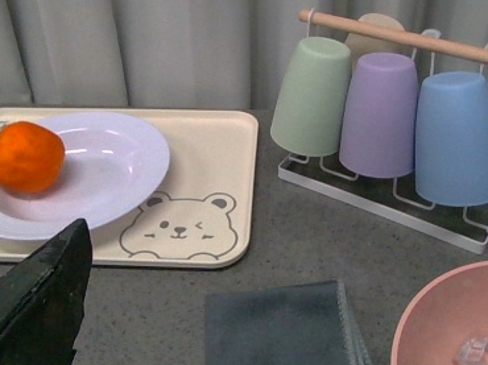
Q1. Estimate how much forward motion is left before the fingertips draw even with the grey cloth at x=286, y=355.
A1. around 17.7 cm

